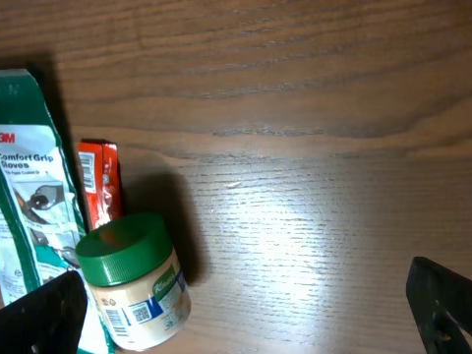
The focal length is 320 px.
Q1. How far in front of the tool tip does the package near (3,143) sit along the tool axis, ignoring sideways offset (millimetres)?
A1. approx. 174 millimeters

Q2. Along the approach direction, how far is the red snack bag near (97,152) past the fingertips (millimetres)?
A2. approx. 164 millimeters

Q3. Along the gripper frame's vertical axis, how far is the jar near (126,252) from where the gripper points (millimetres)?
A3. down 63 millimeters

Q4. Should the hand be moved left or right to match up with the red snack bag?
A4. left

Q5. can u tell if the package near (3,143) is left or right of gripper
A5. left

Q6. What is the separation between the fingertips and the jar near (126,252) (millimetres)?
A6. approx. 139 millimeters

